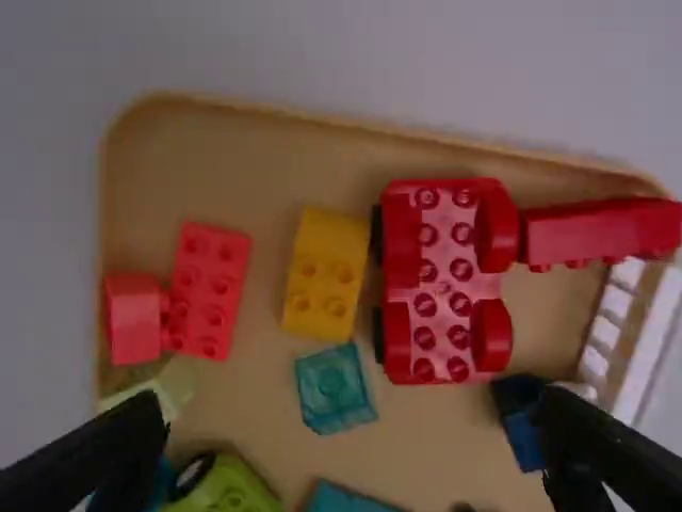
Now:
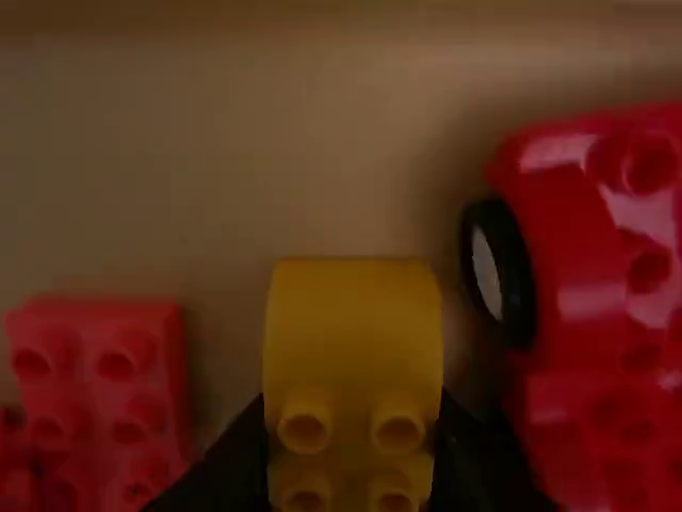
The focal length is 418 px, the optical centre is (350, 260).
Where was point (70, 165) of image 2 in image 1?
[212, 163]
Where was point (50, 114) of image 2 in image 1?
[210, 142]
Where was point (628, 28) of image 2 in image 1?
[436, 149]
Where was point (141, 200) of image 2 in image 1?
[237, 181]
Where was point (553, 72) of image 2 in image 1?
[408, 159]
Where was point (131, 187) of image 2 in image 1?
[234, 175]
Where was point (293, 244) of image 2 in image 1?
[296, 211]
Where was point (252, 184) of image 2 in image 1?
[284, 183]
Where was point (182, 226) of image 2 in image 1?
[251, 195]
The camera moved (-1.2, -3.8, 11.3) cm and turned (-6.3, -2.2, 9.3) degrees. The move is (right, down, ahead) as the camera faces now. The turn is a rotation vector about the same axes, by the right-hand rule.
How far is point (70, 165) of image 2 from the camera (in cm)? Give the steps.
Same point in image 1: (212, 163)
Lens distortion: small
Without the rotation = (212, 163) rotated by (6.3, 2.2, -9.3) degrees = (208, 138)
Disparity in x = 208 - 70 = 138 px
Pixels from centre = 208 - 350 = -142 px
Depth = (focal length * move right - pixels from centre * move ahead) / disparity = (418 * (-1.2) - (-142) * 11.3) / 138 = (-501.6 - (-1604.6)) / 138 = 1103 / 138 = 8.0 cm
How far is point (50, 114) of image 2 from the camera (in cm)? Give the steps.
Same point in image 1: (210, 142)
Lens distortion: small
Without the rotation = (210, 142) rotated by (6.3, 2.2, -9.3) degrees = (202, 117)
Disparity in x = 202 - 50 = 152 px
Pixels from centre = 202 - 350 = -148 px
Depth = (focal length * move right - pixels from centre * move ahead) / disparity = (418 * (-1.2) - (-148) * 11.3) / 152 = (-501.6 - (-1672.4)) / 152 = 1170.8 / 152 = 7.7 cm
